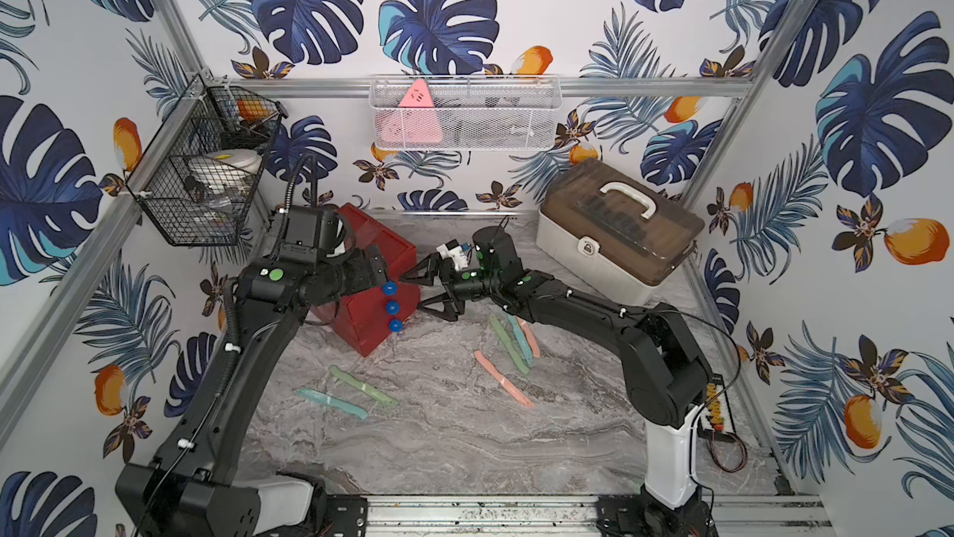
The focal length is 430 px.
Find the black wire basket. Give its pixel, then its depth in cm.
(198, 182), 84.1 cm
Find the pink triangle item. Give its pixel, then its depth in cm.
(415, 125), 89.4 cm
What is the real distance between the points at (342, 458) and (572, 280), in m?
0.672
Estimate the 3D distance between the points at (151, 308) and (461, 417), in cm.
62.8
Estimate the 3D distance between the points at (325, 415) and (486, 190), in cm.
72.1
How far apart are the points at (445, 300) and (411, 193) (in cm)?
52.3
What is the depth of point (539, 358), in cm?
96.1
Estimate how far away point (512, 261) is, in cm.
73.3
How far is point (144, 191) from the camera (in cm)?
72.0
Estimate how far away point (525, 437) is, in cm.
85.7
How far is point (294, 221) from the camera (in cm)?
55.3
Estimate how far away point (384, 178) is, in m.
1.199
